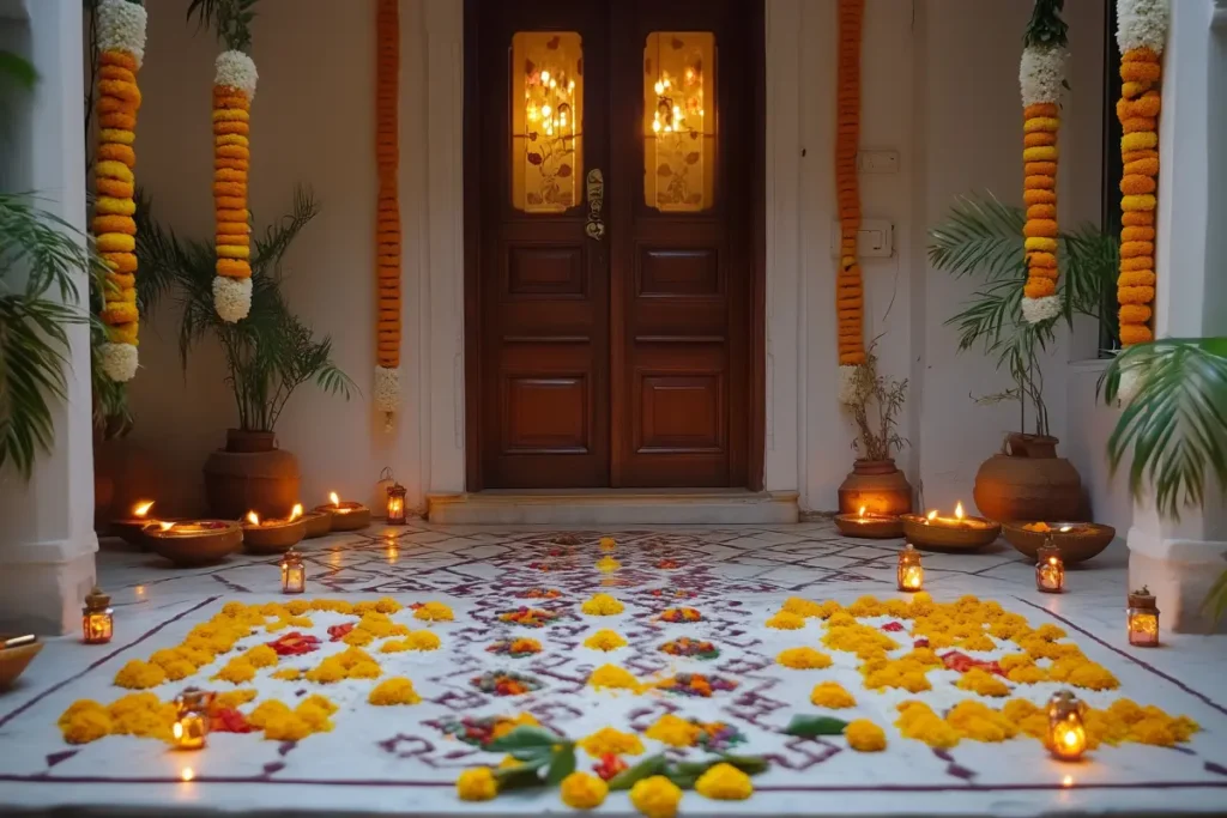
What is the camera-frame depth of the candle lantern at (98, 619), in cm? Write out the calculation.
Edge pixels: (98, 587), (97, 644)
Actual size across the view ≈ 16.1 cm
Apparent size = sqrt((98 - 97)^2 + (644 - 587)^2) = 57 px
Focal length ≈ 1090 px
Distance from the camera = focal length * actual size / apparent size = 1090 * 16.1 / 57 = 307.9 cm
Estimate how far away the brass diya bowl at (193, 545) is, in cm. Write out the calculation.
Edge pixels: (145, 539), (243, 535)
Actual size across the view ≈ 37.9 cm
Apparent size = sqrt((243 - 145)^2 + (539 - 535)^2) = 98 px
Distance from the camera = focal length * actual size / apparent size = 1090 * 37.9 / 98 = 421.5 cm
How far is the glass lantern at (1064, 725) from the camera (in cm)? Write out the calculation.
Edge pixels: (1066, 689), (1066, 761)
Actual size across the view ≈ 14.4 cm
Apparent size = 761 - 689 = 72 px
Distance from the camera = focal length * actual size / apparent size = 1090 * 14.4 / 72 = 218.0 cm
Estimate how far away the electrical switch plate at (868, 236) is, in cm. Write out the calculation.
Edge pixels: (831, 238), (893, 238)
Actual size across the view ≈ 32.1 cm
Apparent size = 893 - 831 = 62 px
Distance from the camera = focal length * actual size / apparent size = 1090 * 32.1 / 62 = 564.3 cm
